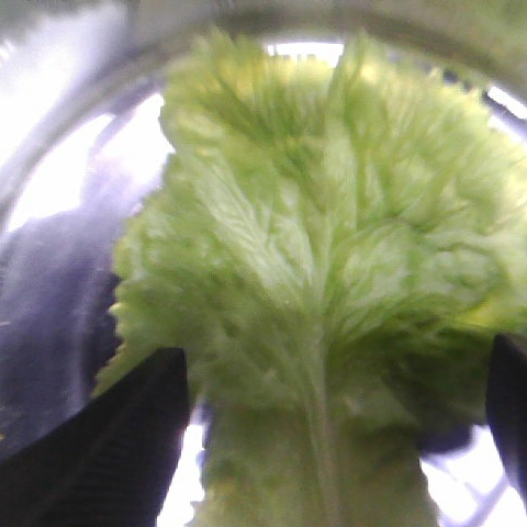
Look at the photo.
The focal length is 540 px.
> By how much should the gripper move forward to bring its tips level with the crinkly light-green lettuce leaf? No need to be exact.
1 centimetre
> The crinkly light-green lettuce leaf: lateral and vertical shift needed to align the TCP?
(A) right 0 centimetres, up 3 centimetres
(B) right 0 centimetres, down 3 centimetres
(A)
